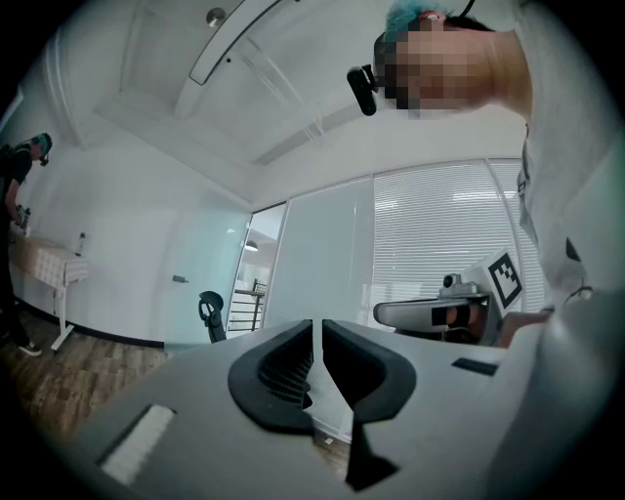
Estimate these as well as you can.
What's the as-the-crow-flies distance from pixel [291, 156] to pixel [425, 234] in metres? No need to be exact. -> 2.4
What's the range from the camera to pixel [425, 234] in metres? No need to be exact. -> 1.0
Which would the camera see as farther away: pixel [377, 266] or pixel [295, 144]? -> pixel [295, 144]
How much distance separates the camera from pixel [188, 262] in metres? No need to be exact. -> 1.7
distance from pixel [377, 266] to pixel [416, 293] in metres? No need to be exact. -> 0.4
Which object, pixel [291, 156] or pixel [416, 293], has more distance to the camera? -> pixel [291, 156]
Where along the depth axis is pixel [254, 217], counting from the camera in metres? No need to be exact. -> 2.6
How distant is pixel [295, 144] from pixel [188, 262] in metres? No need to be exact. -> 2.5
